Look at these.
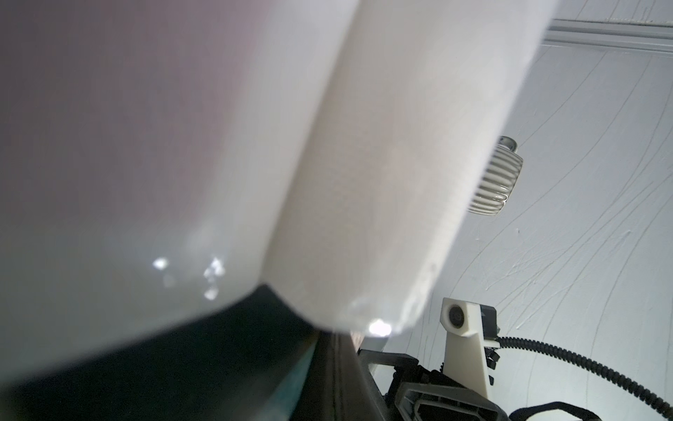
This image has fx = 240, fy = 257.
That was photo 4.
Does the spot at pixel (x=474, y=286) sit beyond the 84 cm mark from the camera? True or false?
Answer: False.
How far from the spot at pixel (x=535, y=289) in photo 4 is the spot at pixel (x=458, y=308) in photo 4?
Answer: Roughly 39.3 cm.
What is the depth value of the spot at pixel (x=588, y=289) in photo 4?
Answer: Roughly 46.1 cm.
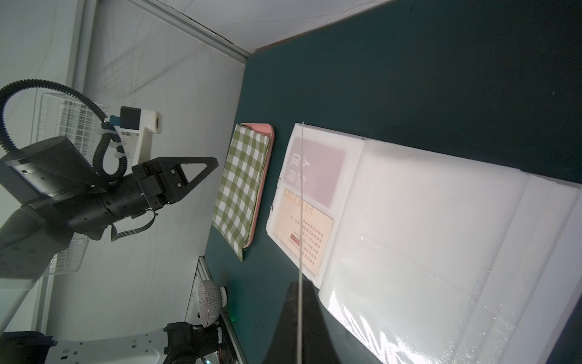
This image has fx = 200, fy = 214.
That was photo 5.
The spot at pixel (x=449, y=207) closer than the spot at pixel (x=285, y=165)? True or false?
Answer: True.
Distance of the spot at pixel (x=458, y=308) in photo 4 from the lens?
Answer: Roughly 24.5 cm.
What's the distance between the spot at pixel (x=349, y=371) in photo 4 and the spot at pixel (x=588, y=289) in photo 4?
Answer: Roughly 64.2 cm.
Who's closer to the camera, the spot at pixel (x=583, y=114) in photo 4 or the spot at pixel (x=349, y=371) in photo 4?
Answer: The spot at pixel (x=349, y=371) in photo 4.
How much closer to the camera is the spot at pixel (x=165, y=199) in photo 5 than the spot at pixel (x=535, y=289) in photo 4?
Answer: 20.3 cm.
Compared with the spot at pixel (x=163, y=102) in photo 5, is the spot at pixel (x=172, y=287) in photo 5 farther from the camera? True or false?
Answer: True.
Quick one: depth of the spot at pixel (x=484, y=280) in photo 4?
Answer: Roughly 53.7 cm.
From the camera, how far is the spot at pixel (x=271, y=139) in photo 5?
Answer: Roughly 49.1 cm.
